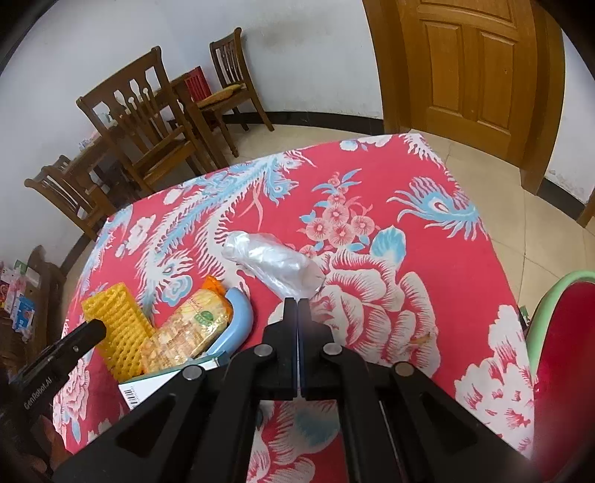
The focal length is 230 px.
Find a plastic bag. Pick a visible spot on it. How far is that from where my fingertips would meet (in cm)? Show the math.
Where the fingertips would meet: pixel (297, 309), depth ≈ 12.9 cm
Plastic bag: pixel (288, 272), depth ≈ 14.9 cm
Forward = object depth − fingertip depth = 14.9 − 12.9 = 2.0 cm
Right of the fingertips ≈ -0.6 cm
Down from the fingertips ≈ -1.9 cm
Total distance = √(forward² + right² + down²) = √(2.0² + (-0.6)² + (-1.9)²) = 2.8 cm
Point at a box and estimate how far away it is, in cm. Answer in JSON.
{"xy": [139, 388], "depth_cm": 9.9}
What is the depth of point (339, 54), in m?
0.928
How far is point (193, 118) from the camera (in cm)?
102.5
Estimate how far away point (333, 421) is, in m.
0.101
